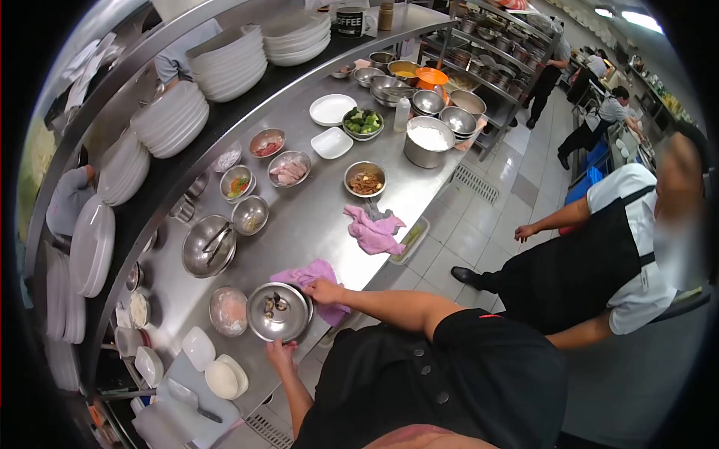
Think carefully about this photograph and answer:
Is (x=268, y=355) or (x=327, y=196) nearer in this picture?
(x=268, y=355)

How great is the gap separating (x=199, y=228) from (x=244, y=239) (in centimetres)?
19.3

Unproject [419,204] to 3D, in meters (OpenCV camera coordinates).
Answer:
(0.194, -0.089, 0.870)

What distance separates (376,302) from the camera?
50.5 cm

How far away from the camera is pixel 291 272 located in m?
0.73

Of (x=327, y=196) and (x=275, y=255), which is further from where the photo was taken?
(x=327, y=196)

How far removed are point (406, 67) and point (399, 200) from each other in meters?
0.85

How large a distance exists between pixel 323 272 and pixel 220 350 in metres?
0.56

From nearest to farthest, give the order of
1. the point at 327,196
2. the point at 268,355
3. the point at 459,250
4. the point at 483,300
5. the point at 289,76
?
the point at 289,76 → the point at 268,355 → the point at 327,196 → the point at 483,300 → the point at 459,250

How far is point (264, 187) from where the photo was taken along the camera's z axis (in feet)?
2.92

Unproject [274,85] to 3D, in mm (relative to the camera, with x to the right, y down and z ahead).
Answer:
(-207, -313, 409)

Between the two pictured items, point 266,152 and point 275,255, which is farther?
point 266,152

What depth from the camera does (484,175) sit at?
81.66 inches

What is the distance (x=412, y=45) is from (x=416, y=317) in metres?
4.06

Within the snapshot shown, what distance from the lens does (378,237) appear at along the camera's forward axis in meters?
0.76

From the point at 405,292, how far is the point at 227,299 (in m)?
0.62

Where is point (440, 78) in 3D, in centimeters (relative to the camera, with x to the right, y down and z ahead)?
(38.4, -78.9, 99.4)

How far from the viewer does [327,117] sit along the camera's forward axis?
970mm

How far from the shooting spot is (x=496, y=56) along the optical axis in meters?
1.43

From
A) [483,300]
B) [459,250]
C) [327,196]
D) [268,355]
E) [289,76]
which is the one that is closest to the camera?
[289,76]

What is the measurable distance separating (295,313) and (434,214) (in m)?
1.52

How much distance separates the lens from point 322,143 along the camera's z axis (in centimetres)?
89.5

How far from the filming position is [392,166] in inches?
36.70
